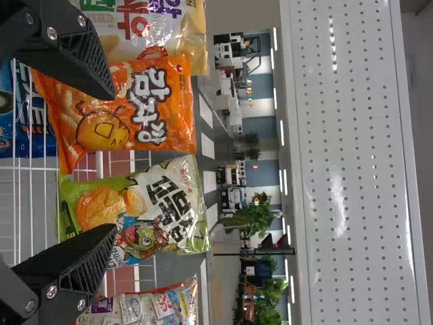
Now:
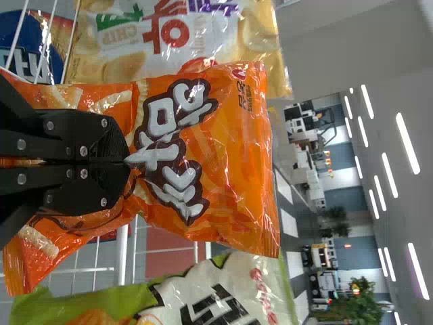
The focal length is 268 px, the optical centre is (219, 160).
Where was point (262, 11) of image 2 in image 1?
[196, 15]
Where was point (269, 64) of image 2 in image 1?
[198, 54]
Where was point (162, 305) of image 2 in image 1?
[137, 184]
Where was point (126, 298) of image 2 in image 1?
[116, 182]
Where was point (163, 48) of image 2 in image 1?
[132, 36]
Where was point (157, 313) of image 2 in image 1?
[135, 187]
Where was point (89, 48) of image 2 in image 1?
hidden
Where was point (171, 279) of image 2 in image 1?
[140, 173]
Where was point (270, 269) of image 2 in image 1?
[190, 169]
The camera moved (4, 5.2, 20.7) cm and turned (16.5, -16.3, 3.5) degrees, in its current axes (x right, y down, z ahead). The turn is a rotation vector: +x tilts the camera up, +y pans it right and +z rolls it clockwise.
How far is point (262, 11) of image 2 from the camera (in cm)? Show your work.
Same point in image 1: (196, 15)
Lens distortion: small
With the camera's turn undone = (196, 15) rotated by (-16.5, 16.3, -3.5) degrees = (266, 102)
Shift in y = 102 - 11 = 91 px
Pixels from centre = 102 - 160 = -58 px
Depth = (focal length * move down - pixels from centre * move ahead) / shift = (268 * 5.2 - (-58) * 20.7) / 91 = (1393.6 - (-1200.6)) / 91 = 2594.2 / 91 = 28.5 cm
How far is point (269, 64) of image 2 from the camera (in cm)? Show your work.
Same point in image 1: (198, 54)
Lens distortion: small
With the camera's turn undone = (198, 54) rotated by (-16.5, 16.3, -3.5) degrees = (271, 135)
Shift in y = 135 - 64 = 71 px
Pixels from centre = 135 - 160 = -25 px
Depth = (focal length * move down - pixels from centre * move ahead) / shift = (268 * 5.2 - (-25) * 20.7) / 71 = (1393.6 - (-517.5)) / 71 = 1911.1 / 71 = 26.9 cm
